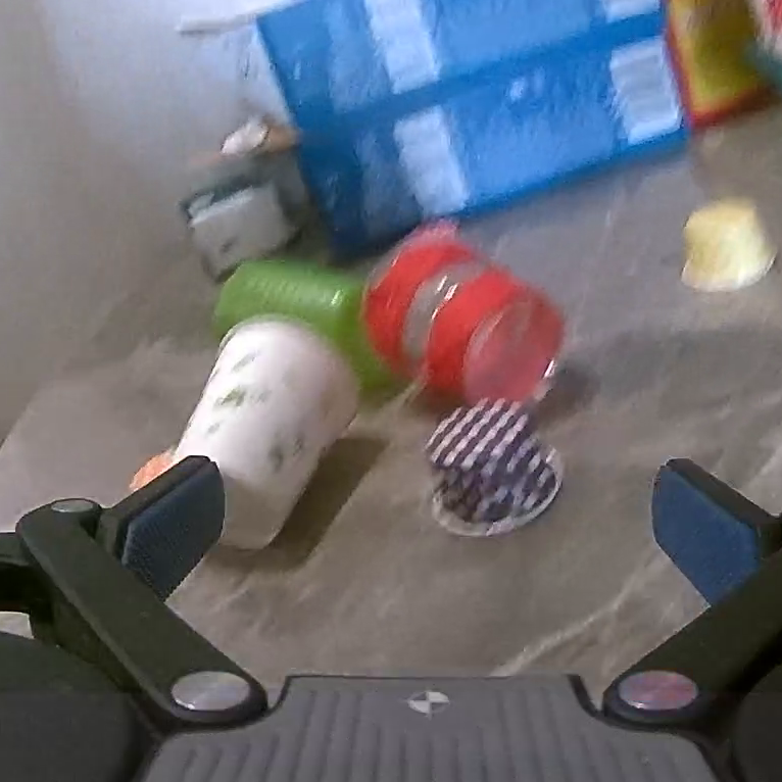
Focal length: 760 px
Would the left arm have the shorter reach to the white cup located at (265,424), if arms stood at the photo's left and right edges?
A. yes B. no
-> A.
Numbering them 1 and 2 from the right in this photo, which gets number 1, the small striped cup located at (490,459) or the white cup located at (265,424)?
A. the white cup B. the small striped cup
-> B.
